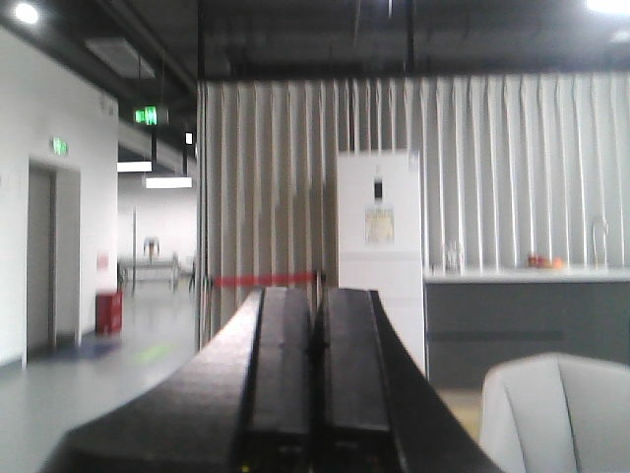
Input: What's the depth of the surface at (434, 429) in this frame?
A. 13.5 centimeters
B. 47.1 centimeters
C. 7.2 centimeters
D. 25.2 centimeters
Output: C
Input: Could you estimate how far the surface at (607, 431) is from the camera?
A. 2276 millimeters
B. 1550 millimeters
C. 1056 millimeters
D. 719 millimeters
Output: C
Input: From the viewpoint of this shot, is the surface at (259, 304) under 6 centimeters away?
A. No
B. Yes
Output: A
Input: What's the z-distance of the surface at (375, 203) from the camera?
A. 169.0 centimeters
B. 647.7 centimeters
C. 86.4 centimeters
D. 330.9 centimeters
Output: D
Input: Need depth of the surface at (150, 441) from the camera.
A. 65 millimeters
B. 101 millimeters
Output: A
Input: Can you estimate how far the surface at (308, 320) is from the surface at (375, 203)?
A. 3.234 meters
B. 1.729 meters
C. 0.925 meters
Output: A
